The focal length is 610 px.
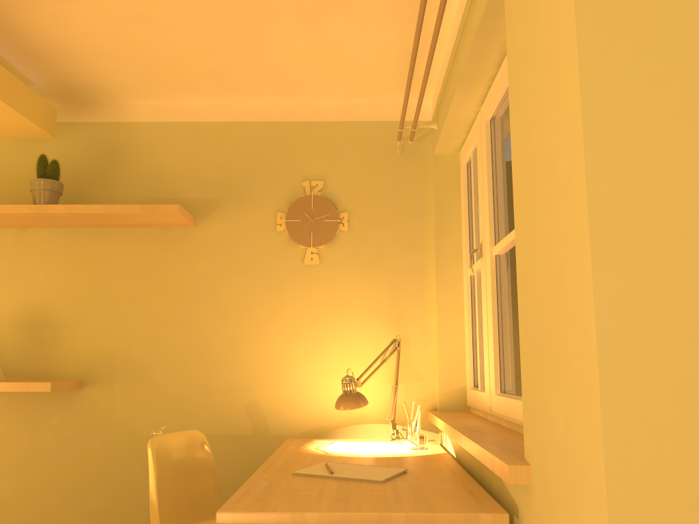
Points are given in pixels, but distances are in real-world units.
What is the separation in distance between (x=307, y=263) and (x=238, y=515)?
1.71m

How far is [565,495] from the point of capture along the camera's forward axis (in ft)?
3.61

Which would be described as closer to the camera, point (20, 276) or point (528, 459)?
point (528, 459)

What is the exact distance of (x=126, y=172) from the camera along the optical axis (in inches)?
122

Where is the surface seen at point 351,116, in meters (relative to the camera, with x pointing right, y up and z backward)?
(0.01, 0.76, -3.14)

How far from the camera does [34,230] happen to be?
3.06m

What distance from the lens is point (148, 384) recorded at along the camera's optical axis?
2927 millimetres

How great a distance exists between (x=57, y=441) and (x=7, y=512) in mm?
388

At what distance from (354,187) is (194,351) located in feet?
3.74

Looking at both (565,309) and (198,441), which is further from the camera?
(198,441)

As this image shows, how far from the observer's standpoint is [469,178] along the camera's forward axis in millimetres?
2901

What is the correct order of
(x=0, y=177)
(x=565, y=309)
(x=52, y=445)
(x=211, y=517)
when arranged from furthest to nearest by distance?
1. (x=0, y=177)
2. (x=52, y=445)
3. (x=211, y=517)
4. (x=565, y=309)

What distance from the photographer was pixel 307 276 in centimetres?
300

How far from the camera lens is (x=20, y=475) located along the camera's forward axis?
287 cm

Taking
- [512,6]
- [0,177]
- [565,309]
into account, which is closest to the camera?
[565,309]

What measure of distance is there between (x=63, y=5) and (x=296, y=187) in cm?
128

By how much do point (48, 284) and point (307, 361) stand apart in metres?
1.35

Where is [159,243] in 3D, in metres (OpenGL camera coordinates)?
(-0.96, 0.09, -3.04)

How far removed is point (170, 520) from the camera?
7.43 ft

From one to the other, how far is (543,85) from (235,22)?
157cm

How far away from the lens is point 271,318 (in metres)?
2.97

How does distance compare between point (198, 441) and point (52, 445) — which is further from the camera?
point (52, 445)

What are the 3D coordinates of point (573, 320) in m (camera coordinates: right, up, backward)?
(0.39, -0.10, -1.06)
